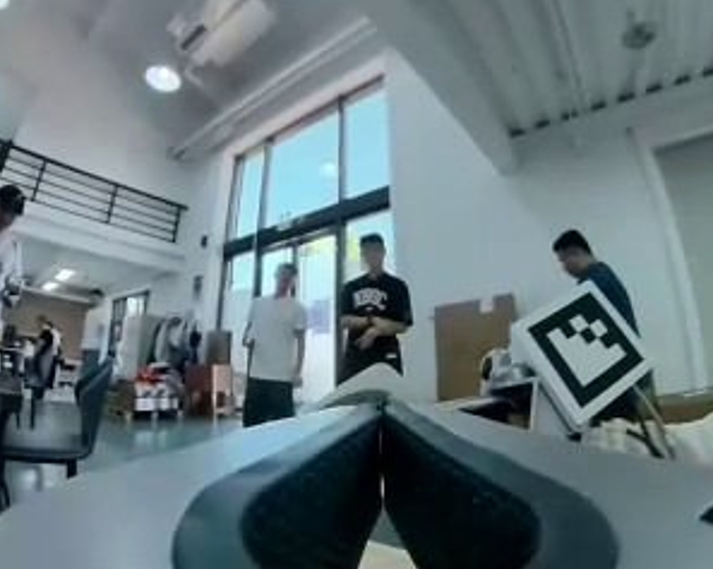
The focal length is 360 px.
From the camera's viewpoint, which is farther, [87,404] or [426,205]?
[426,205]

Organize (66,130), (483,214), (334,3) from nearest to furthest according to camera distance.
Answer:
(483,214), (334,3), (66,130)

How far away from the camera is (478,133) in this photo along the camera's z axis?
98.60 inches

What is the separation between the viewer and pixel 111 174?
16.939 feet

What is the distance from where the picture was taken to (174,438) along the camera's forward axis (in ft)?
10.681

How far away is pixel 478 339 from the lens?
282.3 centimetres

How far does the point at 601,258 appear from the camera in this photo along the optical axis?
2.497m

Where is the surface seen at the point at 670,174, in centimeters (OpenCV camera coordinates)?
(254.0, -80.1, 226.0)

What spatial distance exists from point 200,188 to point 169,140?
1221 millimetres

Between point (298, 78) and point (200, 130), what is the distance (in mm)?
2083

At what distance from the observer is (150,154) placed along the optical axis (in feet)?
18.576

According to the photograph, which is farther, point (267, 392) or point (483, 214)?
point (483, 214)

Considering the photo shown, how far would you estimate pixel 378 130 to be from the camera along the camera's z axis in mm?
4250

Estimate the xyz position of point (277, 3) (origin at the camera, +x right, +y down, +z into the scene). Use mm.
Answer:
(-1100, -3712, 3901)

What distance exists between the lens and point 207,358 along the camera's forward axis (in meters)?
4.748

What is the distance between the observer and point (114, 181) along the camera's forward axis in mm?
5202

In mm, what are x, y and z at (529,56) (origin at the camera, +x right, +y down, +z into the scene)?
(1167, -1497, 1973)

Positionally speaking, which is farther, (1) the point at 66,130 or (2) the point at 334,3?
(1) the point at 66,130

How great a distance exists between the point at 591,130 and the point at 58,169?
700.5 cm

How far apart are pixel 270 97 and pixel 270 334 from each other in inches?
154.38

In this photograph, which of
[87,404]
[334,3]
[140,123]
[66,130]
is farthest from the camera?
[140,123]

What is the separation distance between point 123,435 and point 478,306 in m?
3.452

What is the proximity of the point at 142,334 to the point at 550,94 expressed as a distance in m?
5.668
